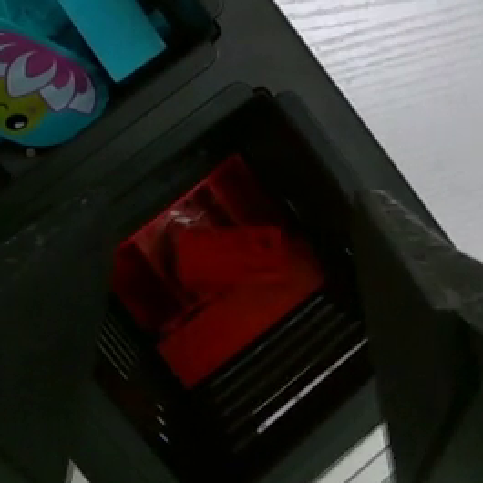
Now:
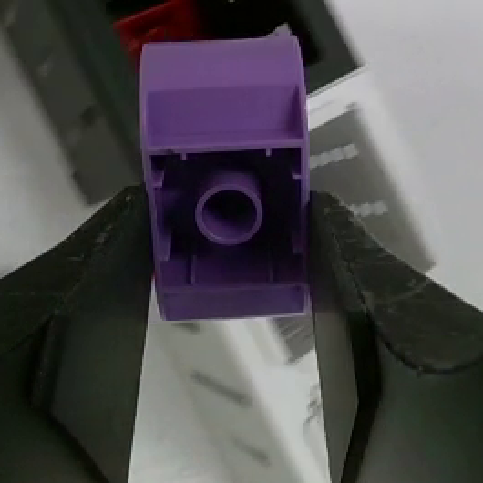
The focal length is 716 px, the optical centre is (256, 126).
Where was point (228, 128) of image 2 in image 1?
moved
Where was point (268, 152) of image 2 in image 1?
moved
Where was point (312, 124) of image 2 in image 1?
hidden
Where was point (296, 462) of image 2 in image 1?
out of view
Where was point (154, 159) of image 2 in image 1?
moved
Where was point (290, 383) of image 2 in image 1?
out of view
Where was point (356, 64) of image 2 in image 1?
out of view
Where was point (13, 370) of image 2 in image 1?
on the gripper
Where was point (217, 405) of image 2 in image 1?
out of view
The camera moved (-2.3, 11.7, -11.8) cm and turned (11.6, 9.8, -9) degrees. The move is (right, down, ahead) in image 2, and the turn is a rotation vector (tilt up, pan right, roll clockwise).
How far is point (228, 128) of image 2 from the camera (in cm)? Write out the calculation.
In image 1: it moved, so can't triangulate
Depth by eye ≈ 14.2 cm
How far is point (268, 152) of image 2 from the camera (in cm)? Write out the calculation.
In image 1: it moved, so can't triangulate
Depth by eye ≈ 14.4 cm
